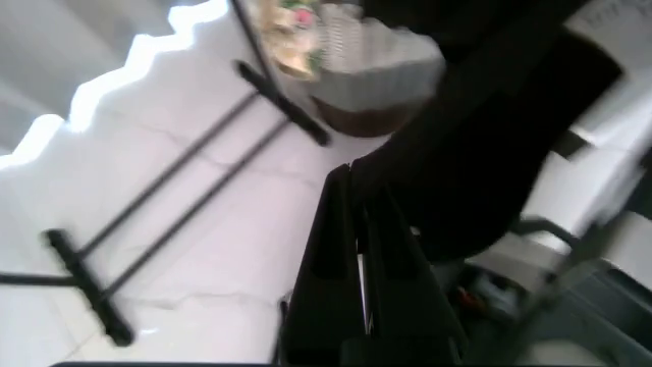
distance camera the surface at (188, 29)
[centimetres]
113.0 centimetres

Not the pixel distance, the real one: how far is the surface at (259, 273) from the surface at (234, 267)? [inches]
2.6 inches

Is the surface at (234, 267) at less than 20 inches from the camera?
No

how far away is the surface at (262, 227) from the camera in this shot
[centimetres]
86.3 centimetres

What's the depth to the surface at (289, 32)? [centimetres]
51.0 centimetres

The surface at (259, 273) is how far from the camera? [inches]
32.4 inches

